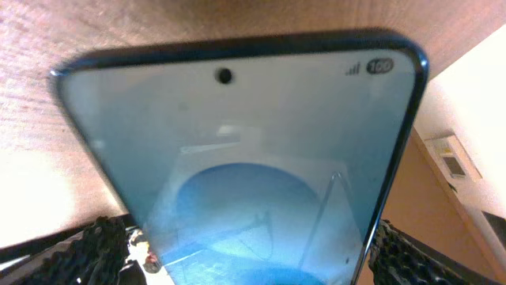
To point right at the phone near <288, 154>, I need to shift 10 millimetres right and 41 millimetres up.
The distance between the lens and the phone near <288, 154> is 65 millimetres.
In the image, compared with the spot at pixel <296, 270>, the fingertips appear higher.
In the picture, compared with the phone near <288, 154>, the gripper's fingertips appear lower.
